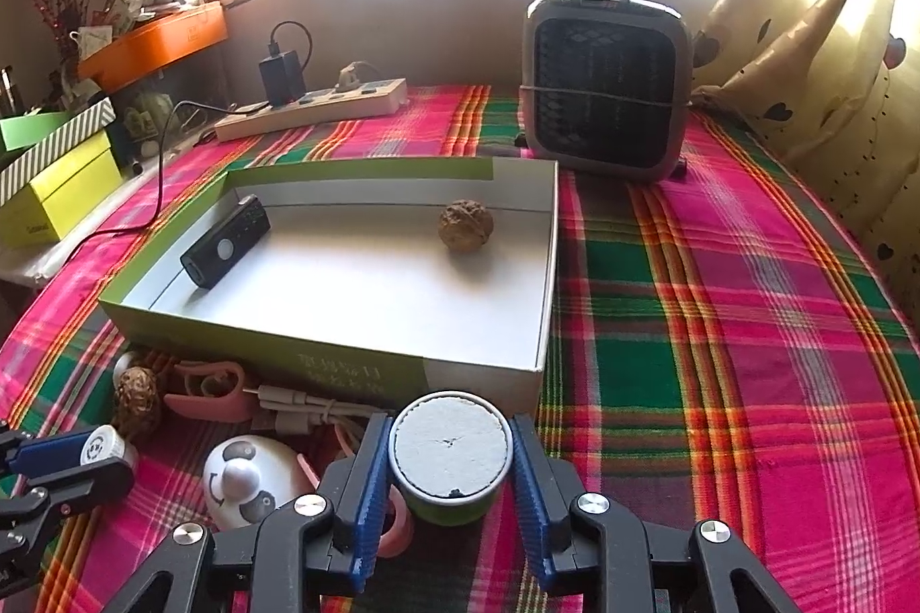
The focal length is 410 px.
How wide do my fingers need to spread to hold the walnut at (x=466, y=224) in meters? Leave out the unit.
0.028
